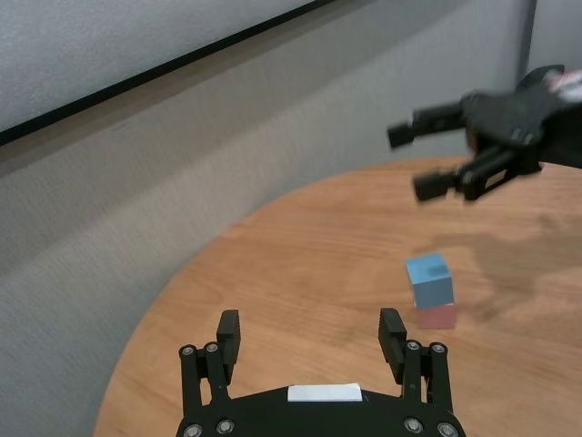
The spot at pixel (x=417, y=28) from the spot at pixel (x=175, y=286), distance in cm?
73 cm.
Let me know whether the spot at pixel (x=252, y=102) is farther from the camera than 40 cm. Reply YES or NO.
YES.
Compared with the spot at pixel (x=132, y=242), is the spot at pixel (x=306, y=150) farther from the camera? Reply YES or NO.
YES.
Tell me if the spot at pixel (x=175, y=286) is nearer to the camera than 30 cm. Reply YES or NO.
NO.
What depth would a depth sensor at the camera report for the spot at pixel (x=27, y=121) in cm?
35 cm.
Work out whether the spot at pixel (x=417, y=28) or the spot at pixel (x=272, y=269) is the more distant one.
The spot at pixel (x=417, y=28).
